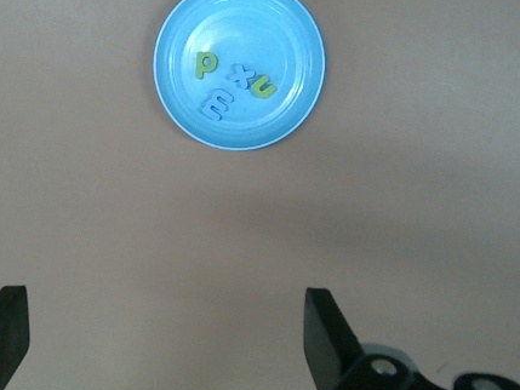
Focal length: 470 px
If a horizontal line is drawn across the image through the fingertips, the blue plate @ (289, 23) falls above it.
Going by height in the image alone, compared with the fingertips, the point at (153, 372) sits lower.
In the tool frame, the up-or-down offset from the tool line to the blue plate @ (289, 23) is 161 mm up.
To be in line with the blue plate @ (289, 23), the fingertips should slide 119 mm right.
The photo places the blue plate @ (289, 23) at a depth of 550 mm.
